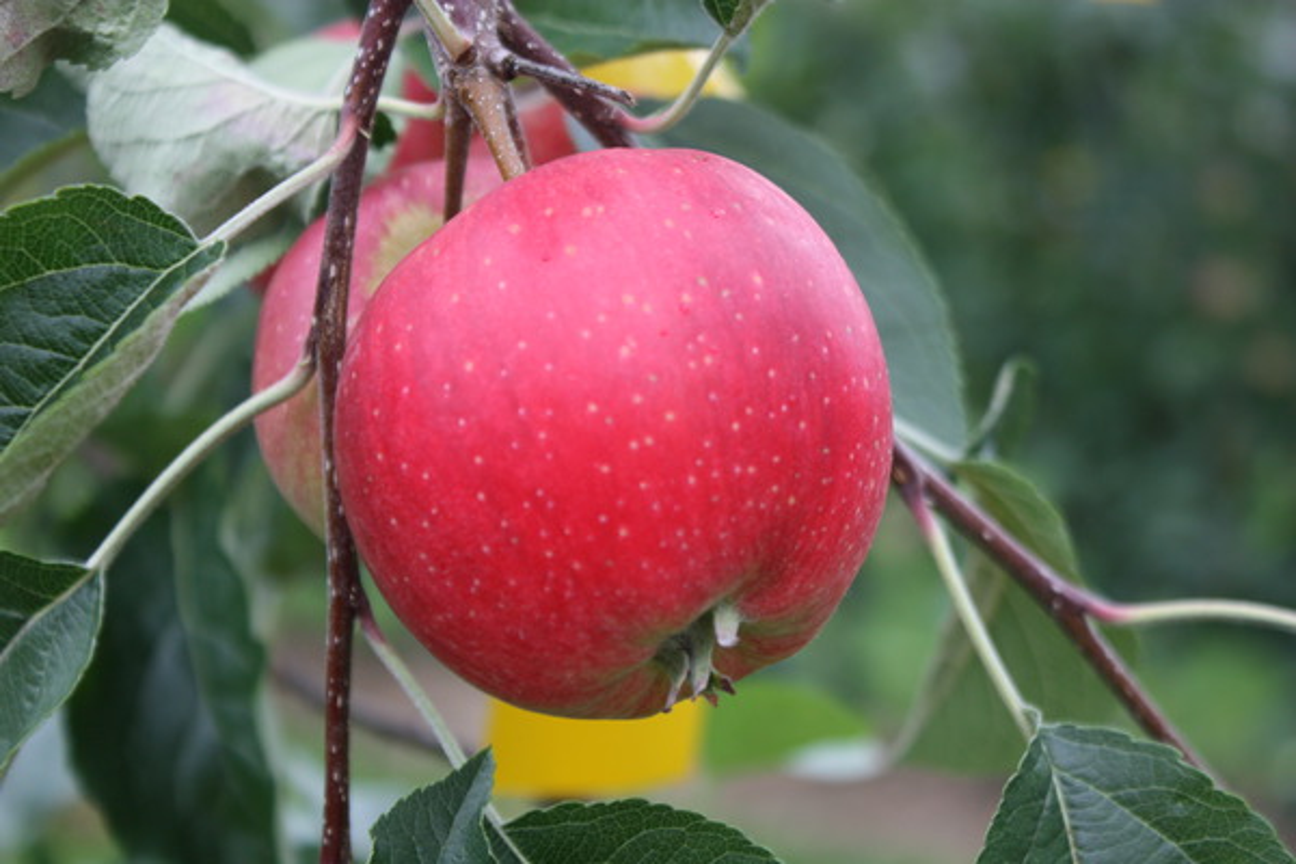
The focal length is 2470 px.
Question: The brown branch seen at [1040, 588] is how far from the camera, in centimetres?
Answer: 38.2cm

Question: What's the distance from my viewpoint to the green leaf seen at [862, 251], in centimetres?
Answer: 44.4cm

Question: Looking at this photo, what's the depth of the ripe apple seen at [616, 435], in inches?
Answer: 11.9in

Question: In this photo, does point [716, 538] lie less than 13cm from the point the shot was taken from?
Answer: no

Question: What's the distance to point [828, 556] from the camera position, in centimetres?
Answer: 32.0cm

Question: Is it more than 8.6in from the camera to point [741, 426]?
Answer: yes

